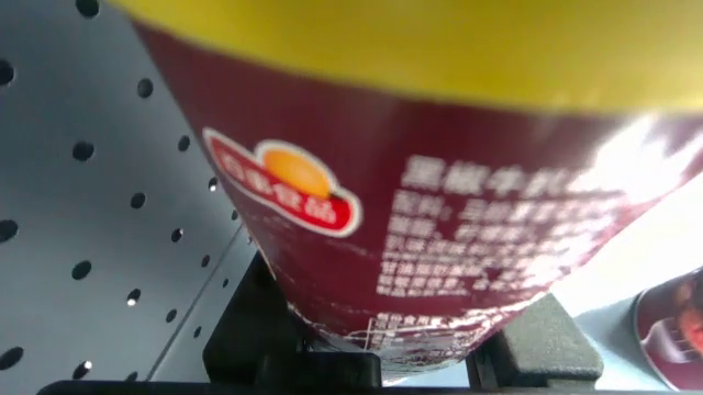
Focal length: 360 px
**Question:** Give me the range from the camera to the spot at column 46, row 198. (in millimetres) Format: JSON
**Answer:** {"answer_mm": 85}

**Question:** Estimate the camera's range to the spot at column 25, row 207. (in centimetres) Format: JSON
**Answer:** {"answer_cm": 8.2}

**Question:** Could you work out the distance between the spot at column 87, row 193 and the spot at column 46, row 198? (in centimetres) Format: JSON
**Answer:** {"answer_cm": 1.0}

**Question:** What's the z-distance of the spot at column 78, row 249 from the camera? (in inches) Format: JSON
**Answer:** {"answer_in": 3.8}

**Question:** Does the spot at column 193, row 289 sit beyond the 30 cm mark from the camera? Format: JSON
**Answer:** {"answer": false}

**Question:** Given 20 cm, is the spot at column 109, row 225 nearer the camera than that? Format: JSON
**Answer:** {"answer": true}

